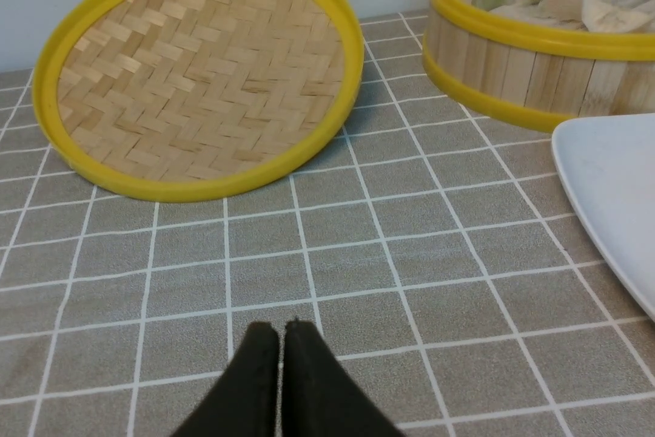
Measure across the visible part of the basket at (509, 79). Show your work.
Physical size ≈ 7.1 cm
Edges: (529, 128), (547, 27)
Size in pixels = √((547 - 529)² + (128 - 27)²) = 103 px
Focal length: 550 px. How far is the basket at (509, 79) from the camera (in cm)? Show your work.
Distance = focal length × physical size / size in pixels = 550 × 7.1 / 103 = 37.9 cm
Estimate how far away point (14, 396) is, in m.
0.27
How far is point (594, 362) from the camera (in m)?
0.26
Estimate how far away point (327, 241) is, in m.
0.33
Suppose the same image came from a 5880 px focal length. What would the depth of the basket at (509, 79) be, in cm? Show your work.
Distance = focal length × physical size / size in pixels = 5880 × 7.1 / 103 = 405.3 cm
